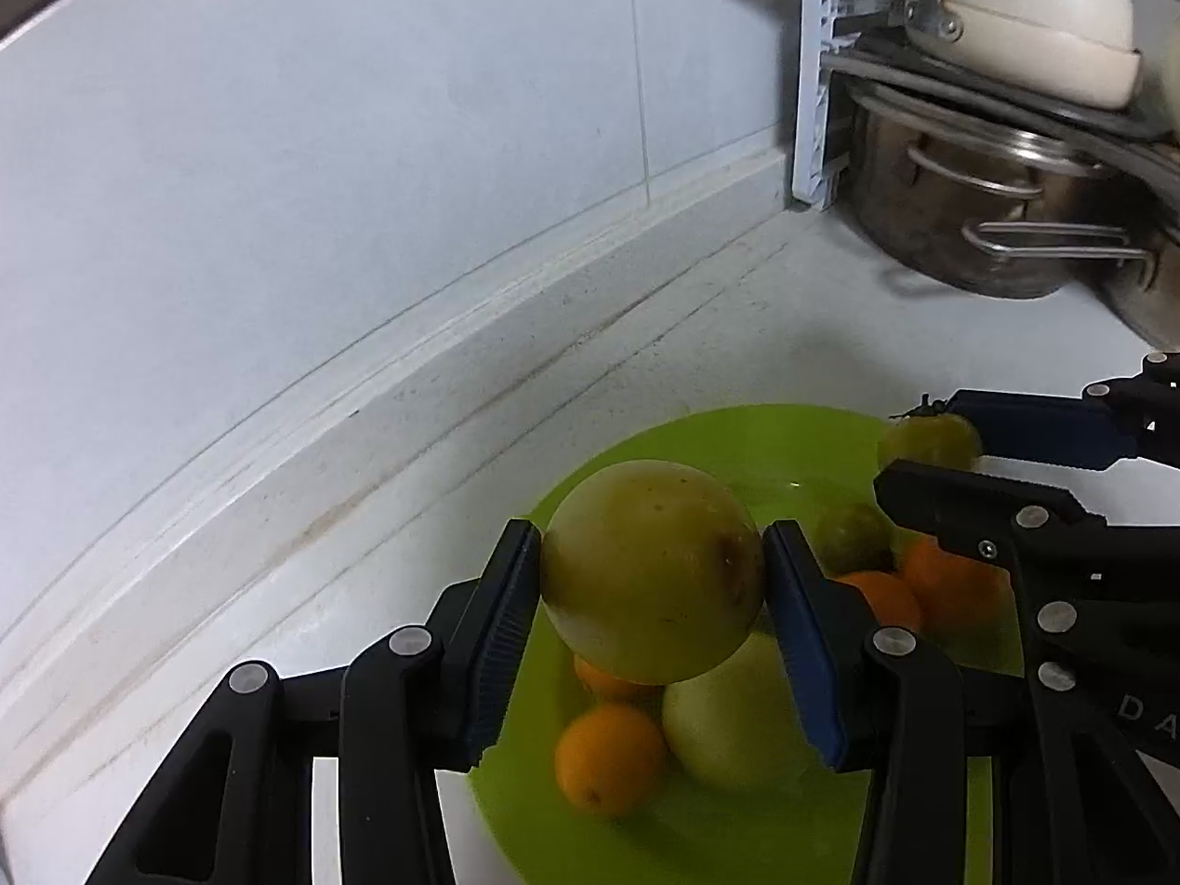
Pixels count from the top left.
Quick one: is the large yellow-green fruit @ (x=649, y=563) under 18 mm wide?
no
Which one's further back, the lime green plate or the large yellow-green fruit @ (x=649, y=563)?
the lime green plate
